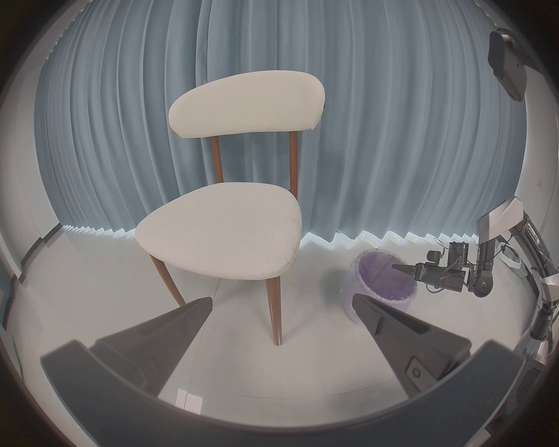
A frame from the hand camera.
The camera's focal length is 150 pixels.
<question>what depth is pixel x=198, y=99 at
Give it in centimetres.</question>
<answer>Approximately 33.0 cm.</answer>
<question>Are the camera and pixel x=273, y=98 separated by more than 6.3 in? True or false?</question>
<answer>true</answer>
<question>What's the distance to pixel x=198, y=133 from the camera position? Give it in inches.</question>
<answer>About 15.8 in from the camera.</answer>
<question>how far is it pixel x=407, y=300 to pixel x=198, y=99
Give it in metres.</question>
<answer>It comes to 0.852 m.</answer>
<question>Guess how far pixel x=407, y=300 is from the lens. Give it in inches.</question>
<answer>The camera is 12.9 in from pixel x=407, y=300.</answer>
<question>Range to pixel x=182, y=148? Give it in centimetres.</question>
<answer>Roughly 58.6 cm from the viewpoint.</answer>
